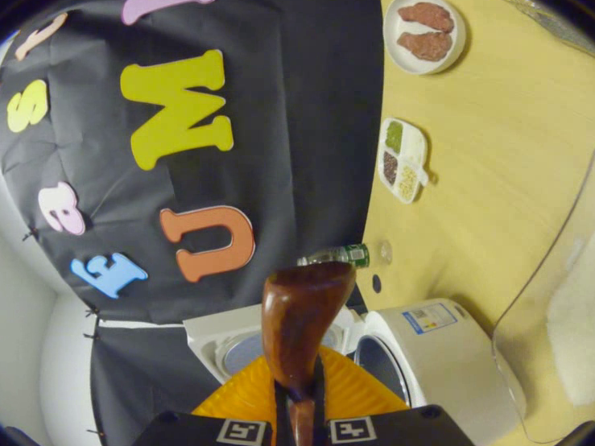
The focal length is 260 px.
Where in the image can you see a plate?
(426, 32)

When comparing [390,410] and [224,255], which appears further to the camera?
[224,255]

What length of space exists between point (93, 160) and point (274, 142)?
58.5cm

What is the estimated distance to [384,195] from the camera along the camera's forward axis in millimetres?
607

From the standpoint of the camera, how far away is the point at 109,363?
2.906ft

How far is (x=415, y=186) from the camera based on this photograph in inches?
17.07

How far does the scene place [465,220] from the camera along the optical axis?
0.327 meters

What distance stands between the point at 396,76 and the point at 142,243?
0.895 m

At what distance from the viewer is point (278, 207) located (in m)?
0.784

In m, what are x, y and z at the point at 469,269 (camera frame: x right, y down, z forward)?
(0.263, 0.073, 0.324)

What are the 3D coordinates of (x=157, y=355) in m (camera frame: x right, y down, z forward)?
(-0.641, 0.669, 0.899)

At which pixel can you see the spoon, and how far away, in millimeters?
(302, 328), 79 millimeters

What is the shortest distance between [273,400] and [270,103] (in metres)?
0.712

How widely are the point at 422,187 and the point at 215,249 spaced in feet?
2.102

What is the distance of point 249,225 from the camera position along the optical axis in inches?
31.32

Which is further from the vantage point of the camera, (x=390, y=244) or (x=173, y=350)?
(x=173, y=350)

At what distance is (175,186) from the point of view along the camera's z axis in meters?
0.706

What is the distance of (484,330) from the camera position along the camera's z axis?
27.4cm

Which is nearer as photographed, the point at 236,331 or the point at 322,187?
the point at 236,331
